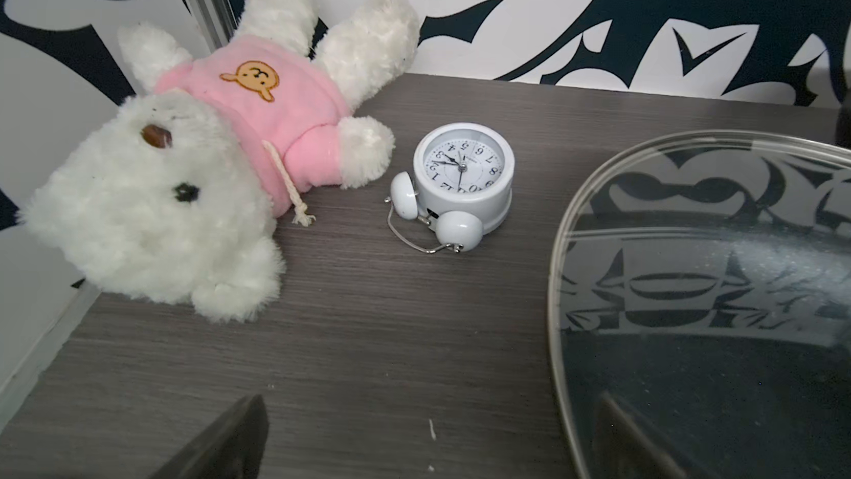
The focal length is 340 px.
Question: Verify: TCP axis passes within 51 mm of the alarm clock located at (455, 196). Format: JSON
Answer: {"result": true}

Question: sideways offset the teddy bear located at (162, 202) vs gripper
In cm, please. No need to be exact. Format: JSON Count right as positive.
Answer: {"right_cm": -14}

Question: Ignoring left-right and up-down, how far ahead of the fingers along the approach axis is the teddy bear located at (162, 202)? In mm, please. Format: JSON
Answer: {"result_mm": 111}

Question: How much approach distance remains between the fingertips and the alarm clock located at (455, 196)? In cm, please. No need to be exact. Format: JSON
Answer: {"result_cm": 17}

